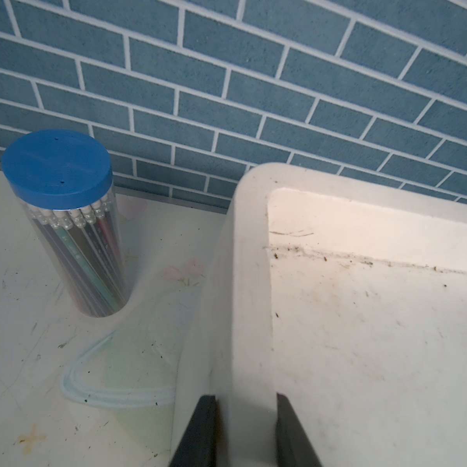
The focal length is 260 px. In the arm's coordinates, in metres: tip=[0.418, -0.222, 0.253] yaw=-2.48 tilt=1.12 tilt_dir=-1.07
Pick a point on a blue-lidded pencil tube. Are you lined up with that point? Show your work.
Blue-lidded pencil tube: pixel (54, 162)
Where the gripper would land, going straight down: (242, 398)
Gap right in the image ≈ -0.126 m
Gap up in the image ≈ 0.145 m
Image right, in the arm's axes = (cos(yaw), sin(yaw)) = (cos(-2.48), sin(-2.48)) = (-0.789, -0.614)
Image up, in the arm's axes = (-sin(yaw), cos(yaw)) = (0.614, -0.789)
Move = gap right * image right + gap up * image up = -0.126 * (-0.789, -0.614) + 0.145 * (0.614, -0.789) = (0.188, -0.037) m
Goal = tip + move = (0.418, -0.222) + (0.188, -0.037) = (0.606, -0.259) m
Distance to move = sqrt(0.188^2 + (-0.037)^2) = 0.192 m
Lined up (within 0.02 m)? 0.192 >= 0.02, so no
